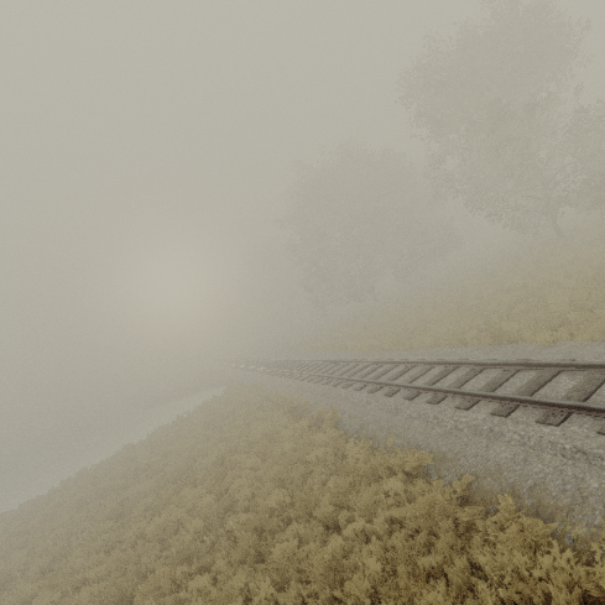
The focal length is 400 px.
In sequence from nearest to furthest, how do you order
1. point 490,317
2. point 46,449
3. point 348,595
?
point 348,595, point 490,317, point 46,449

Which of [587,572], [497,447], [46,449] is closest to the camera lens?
[587,572]

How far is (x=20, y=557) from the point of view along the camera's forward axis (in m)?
16.4

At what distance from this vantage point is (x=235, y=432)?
745 inches

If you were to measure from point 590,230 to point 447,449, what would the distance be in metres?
24.9

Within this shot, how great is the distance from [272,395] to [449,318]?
1065 cm

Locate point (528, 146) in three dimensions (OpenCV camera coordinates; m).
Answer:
(13.92, -9.55, 22.68)

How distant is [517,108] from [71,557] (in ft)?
114

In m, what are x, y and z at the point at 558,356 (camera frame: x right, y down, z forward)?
(6.46, 1.37, 9.45)

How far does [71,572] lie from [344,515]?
9353mm

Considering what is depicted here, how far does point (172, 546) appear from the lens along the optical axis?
11.1m

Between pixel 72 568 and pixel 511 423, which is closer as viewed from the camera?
pixel 511 423

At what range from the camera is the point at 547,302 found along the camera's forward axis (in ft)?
49.6

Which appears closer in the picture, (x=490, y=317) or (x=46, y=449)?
(x=490, y=317)

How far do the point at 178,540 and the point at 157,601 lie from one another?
2725 millimetres

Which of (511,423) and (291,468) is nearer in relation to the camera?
(511,423)

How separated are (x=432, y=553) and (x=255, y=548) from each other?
440 cm

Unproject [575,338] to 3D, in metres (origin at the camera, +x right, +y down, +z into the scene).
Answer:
(7.94, 1.04, 10.81)

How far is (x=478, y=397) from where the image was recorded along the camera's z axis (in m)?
9.35

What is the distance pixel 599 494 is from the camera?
5283 mm
